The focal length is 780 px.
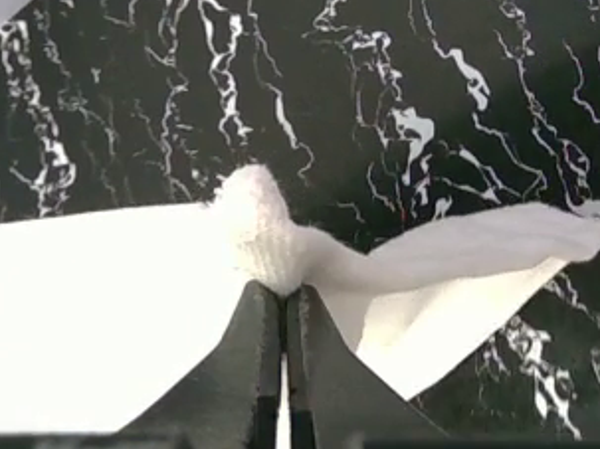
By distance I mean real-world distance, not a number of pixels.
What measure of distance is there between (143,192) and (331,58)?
206 millimetres

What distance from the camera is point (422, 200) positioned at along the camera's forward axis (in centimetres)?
55.0

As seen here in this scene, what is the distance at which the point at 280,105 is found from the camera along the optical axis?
0.620 metres

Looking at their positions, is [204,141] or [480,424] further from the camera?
[204,141]

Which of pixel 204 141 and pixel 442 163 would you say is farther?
pixel 204 141

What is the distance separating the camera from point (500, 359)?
0.509m

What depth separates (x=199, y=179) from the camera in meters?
0.651

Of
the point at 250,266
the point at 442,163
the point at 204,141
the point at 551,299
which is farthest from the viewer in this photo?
the point at 204,141

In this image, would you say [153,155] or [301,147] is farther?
[153,155]

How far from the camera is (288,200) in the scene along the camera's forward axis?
605 mm

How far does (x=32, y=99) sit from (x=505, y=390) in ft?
1.745

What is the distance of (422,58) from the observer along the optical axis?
564mm

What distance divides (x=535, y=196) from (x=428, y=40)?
0.465 ft

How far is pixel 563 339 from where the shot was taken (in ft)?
1.612

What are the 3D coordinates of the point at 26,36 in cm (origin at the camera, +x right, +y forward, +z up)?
(-28.1, 78.6, 19.4)

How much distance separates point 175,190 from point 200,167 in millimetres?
32

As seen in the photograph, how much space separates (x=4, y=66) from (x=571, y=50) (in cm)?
56.6

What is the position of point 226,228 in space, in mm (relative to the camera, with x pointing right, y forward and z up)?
(-13, 140, -1)

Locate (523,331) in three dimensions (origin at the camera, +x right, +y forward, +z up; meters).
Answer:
(0.144, 0.504, -0.069)

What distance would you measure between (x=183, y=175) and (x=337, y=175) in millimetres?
148

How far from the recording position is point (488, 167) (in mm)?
529

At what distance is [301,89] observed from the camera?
2.008ft

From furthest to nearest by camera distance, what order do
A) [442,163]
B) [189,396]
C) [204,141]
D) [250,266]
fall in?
[204,141]
[442,163]
[250,266]
[189,396]
